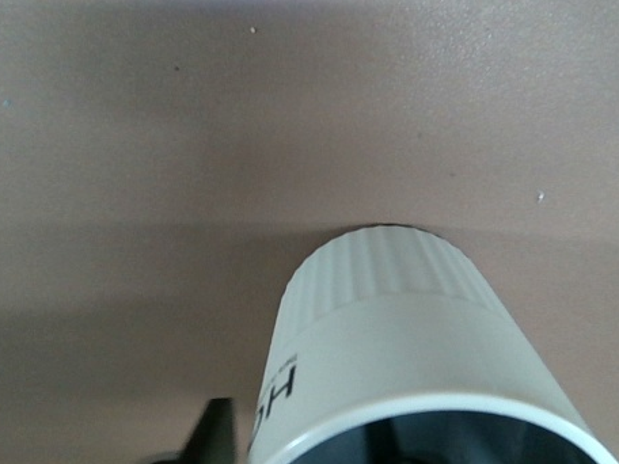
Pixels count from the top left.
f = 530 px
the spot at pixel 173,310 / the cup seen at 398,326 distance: 10.4cm
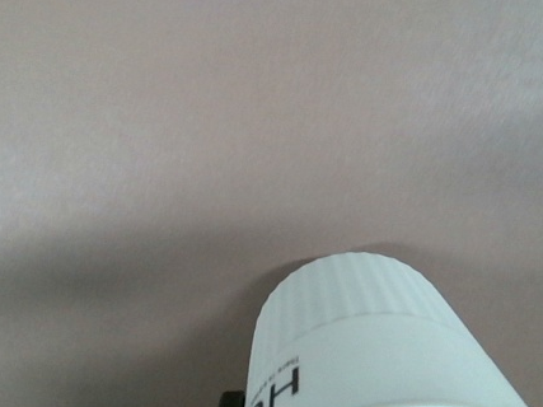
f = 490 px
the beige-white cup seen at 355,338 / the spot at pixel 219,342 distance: 9.5cm
